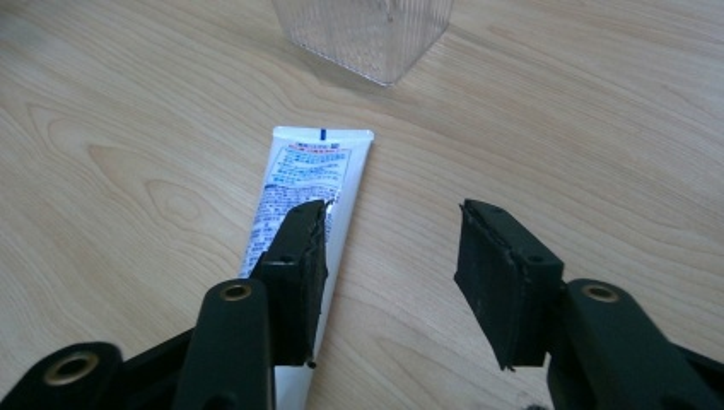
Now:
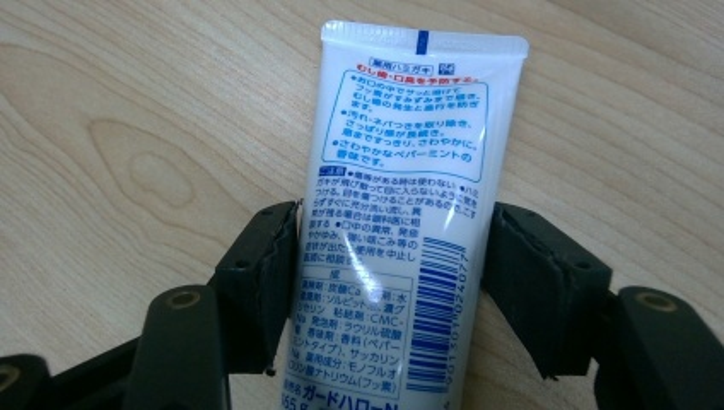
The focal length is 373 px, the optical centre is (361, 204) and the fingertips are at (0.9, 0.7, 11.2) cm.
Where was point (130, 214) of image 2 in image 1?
[163, 225]
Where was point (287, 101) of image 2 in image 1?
[253, 166]
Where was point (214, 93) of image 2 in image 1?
[216, 164]
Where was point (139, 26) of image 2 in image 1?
[179, 135]
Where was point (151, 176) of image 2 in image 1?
[177, 206]
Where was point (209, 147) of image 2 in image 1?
[210, 190]
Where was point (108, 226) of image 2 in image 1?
[149, 232]
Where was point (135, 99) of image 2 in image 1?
[173, 170]
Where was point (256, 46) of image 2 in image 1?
[240, 142]
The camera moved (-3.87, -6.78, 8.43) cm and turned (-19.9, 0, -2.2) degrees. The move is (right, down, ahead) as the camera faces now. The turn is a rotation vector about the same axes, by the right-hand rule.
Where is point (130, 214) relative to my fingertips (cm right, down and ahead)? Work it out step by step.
Match in image 1: (163, 225)
Lens distortion: small
Corrected for the turn = (163, 225) rotated by (19.9, 0, 2.2) degrees = (156, 84)
Shift in y = 84 - 214 = -130 px
Pixels from centre = 84 - 204 = -120 px
Depth = (focal length * move down - pixels from centre * move ahead) / shift = (373 * (-6.78) - (-120) * 8.43) / (-130) = (-2528.94 - (-1011.6)) / (-130) = -1517.34 / (-130) = 11.7 cm
Right of the camera = (x - centre x) * depth / focal length = (130 - 361) * 11.7 / 373 = -7.2 cm
Down from the camera = (y - centre y) * depth / focal length = (214 - 204) * 11.7 / 373 = 0.3 cm
Offset = (right, down, depth) - fingertips = (-7.2, 0.3, 11.7) - (0.9, 0.7, 11.2) = (-8.1, -0.4, 0.5) cm
If I closed now, would that point be between the fingertips? no
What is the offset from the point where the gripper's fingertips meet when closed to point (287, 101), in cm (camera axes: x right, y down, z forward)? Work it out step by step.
Match in image 1: (253, 166)
Lens distortion: small
Corrected for the turn = (253, 166) rotated by (19.9, 0, 2.2) degrees = (246, 20)
Shift in y = 20 - 101 = -81 px
Pixels from centre = 20 - 204 = -184 px
Depth = (focal length * move down - pixels from centre * move ahead) / shift = (373 * (-6.78) - (-184) * 8.43) / (-81) = (-2528.94 - (-1551.12)) / (-81) = -977.82 / (-81) = 12.1 cm
Right of the camera = (x - centre x) * depth / focal length = (287 - 361) * 12.1 / 373 = -2.4 cm
Down from the camera = (y - centre y) * depth / focal length = (101 - 204) * 12.1 / 373 = -3.3 cm
Offset = (right, down, depth) - fingertips = (-2.4, -3.3, 12.1) - (0.9, 0.7, 11.2) = (-3.3, -4.0, 0.9) cm
If I closed now, would that point be between the fingertips? no
